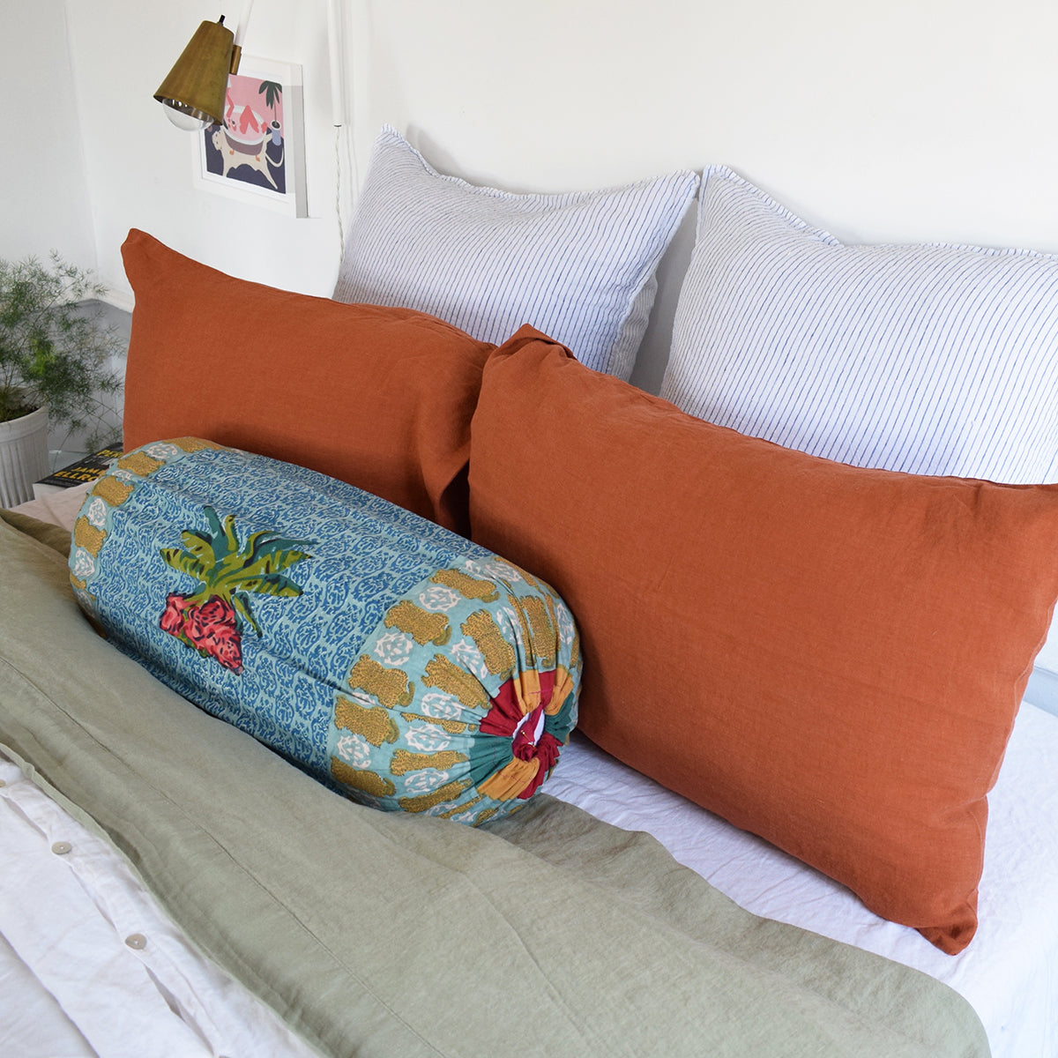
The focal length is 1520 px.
Q: Is it more than 3 ft from the camera to the burnt orange pillow sham near x=302, y=381?
A: yep
Q: Measure the straight-line distance from the picture frame near x=257, y=139 to the white and blue pinstripe pillow near x=512, y=253. Use a full sentence.
A: The distance of the picture frame near x=257, y=139 from the white and blue pinstripe pillow near x=512, y=253 is about 3.5 ft.
Q: Which is nearer in depth, the picture frame near x=257, y=139 or the white and blue pinstripe pillow near x=512, y=253? Use a full sentence.
A: In the depth comparison of the picture frame near x=257, y=139 and the white and blue pinstripe pillow near x=512, y=253, the closer one is the white and blue pinstripe pillow.
Q: From the camera, how far is point x=894, y=861? Use a full sentence.
A: The photo places point x=894, y=861 at a depth of 5.5 ft.
Q: In three-dimensional space, how far apart are point x=79, y=875 and point x=1005, y=189? Use a full sentence.
A: A straight line from point x=79, y=875 to point x=1005, y=189 would be 4.7 ft long.
Q: Which of point x=79, y=875 and point x=1005, y=189 is at the greater distance from the camera? Use a full sentence.
A: Measured from the camera, the farther of point x=79, y=875 and point x=1005, y=189 is point x=1005, y=189.
Q: What distance separates point x=158, y=478 from the camera? Use a full sentence.
A: In this image, the depth of point x=158, y=478 is roughly 6.5 ft.
